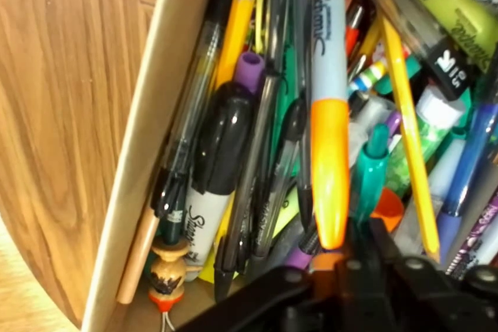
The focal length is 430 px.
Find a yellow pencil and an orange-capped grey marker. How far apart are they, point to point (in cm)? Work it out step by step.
Yellow pencil: at (411, 134), depth ≈ 17.8 cm
Orange-capped grey marker: at (329, 169), depth ≈ 14.5 cm
Gap in the image plane ≈ 4.1 cm
Depth gap = 17.8 - 14.5 = 3.3 cm
Straight-line distance = sqrt(gap in the image plane^2 + depth gap^2) = sqrt(4.1^2 + 3.3^2) = 5.3 cm
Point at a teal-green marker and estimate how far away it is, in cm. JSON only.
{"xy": [370, 178], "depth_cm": 15.9}
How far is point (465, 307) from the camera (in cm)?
9.9
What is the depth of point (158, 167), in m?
0.177
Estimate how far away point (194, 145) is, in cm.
17.5
